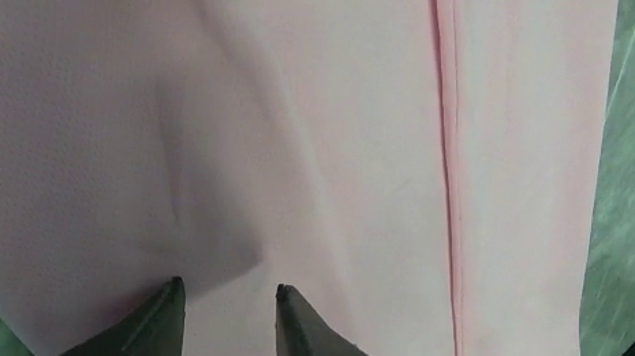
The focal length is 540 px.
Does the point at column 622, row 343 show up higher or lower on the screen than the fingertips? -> lower
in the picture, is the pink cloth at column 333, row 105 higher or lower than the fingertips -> higher
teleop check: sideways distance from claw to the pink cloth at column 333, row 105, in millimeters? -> right: 30 millimeters
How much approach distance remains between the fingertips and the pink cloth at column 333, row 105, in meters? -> 0.048 meters
